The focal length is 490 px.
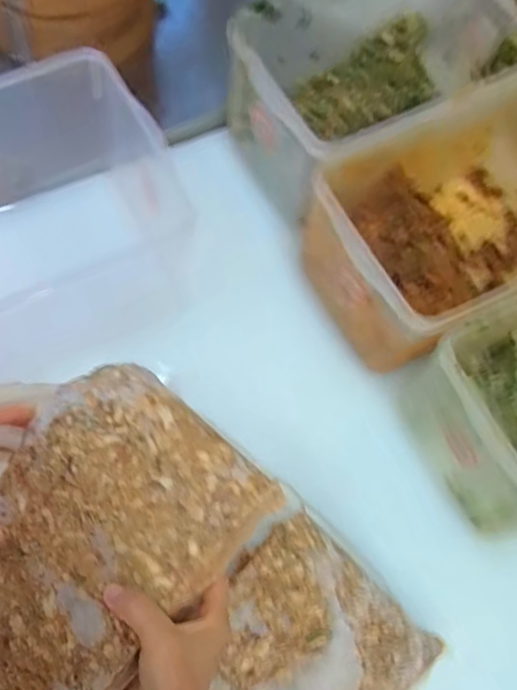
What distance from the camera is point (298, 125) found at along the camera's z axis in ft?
1.889

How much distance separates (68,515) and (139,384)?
0.326ft

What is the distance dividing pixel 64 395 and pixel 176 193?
36.5 cm

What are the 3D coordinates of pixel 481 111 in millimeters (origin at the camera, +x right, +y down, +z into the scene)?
(203, -195, 630)

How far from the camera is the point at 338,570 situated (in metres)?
0.398

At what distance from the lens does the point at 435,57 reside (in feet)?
2.485

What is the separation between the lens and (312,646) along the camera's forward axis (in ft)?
1.167

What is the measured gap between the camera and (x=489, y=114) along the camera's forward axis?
63.8 cm

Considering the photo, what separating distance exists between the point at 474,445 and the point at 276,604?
21.5cm

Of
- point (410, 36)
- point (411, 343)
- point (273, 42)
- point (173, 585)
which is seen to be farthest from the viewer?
point (410, 36)

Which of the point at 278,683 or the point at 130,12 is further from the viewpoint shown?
the point at 130,12

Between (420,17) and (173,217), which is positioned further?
(420,17)

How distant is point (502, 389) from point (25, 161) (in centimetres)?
54.1

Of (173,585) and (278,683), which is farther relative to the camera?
(278,683)

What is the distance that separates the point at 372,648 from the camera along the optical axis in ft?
1.209

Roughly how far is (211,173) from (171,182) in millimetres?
54

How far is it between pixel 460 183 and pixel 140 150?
0.364 m

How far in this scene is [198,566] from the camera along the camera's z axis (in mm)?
272

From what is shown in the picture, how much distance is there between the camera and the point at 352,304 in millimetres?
537

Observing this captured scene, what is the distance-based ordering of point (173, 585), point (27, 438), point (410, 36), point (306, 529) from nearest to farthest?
point (173, 585) → point (27, 438) → point (306, 529) → point (410, 36)

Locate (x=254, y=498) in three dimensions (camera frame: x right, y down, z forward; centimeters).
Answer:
(-0.3, 9.4, 28.3)

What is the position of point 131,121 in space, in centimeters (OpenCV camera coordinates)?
(-14.4, -21.0, 61.4)

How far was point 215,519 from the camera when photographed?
0.907 ft
